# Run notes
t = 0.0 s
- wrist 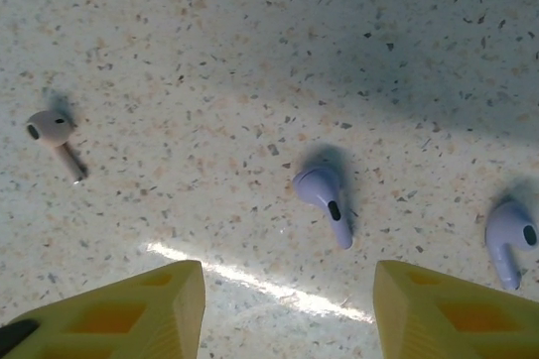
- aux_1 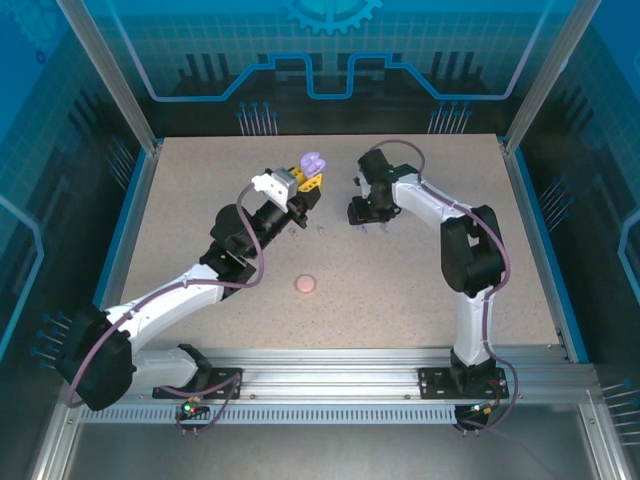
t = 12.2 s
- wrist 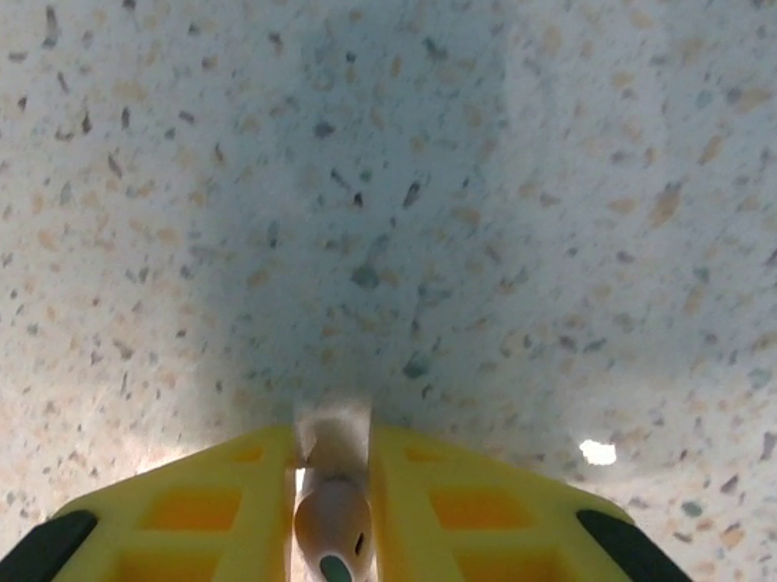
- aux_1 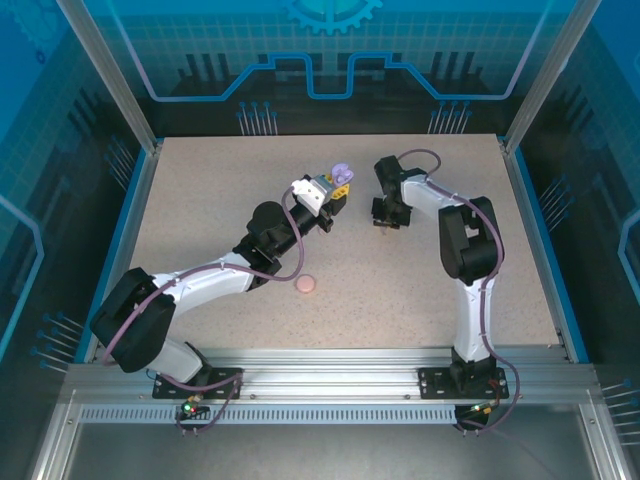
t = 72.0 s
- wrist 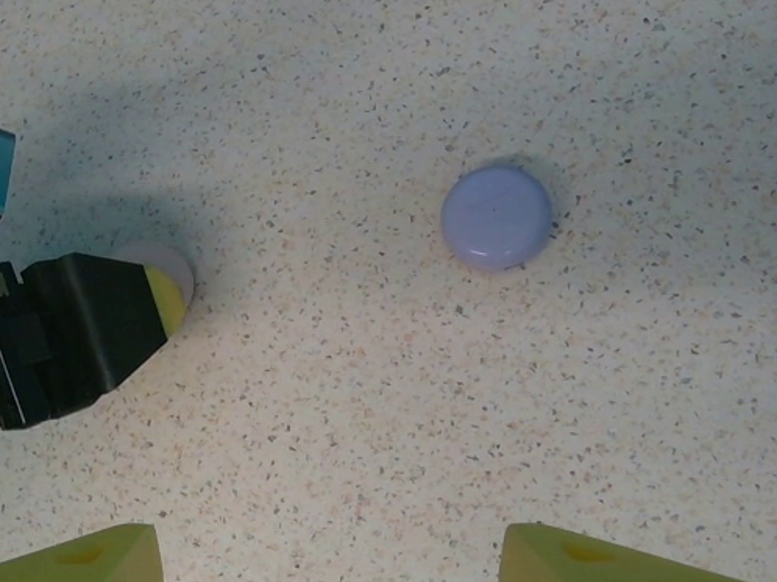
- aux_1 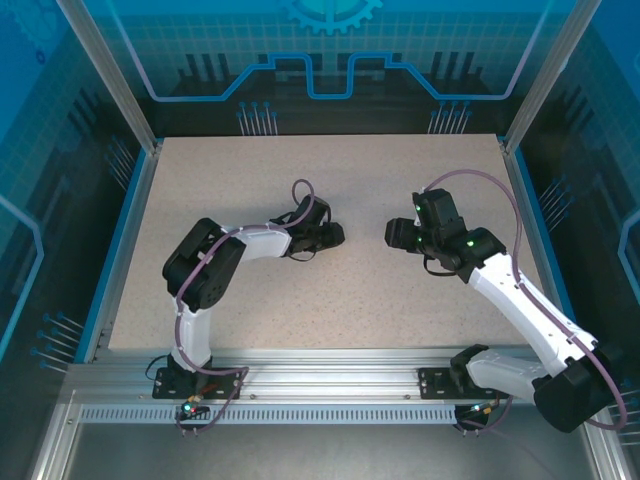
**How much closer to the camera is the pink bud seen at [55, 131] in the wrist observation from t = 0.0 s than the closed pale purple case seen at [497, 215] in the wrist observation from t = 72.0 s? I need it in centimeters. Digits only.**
12

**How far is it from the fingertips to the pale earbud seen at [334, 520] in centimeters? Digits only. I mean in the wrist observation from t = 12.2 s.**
1

